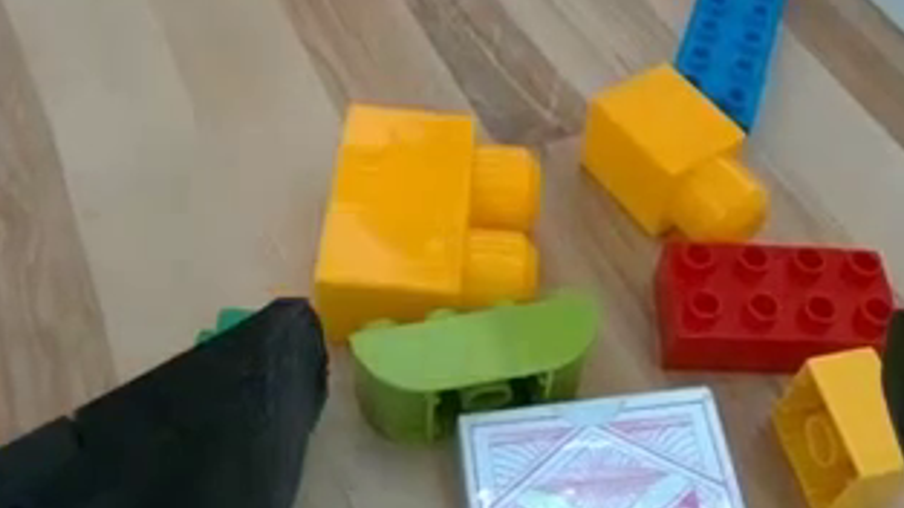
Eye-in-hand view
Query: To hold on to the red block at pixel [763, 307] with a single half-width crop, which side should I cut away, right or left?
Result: Left.
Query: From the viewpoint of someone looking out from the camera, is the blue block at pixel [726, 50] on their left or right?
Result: Right.
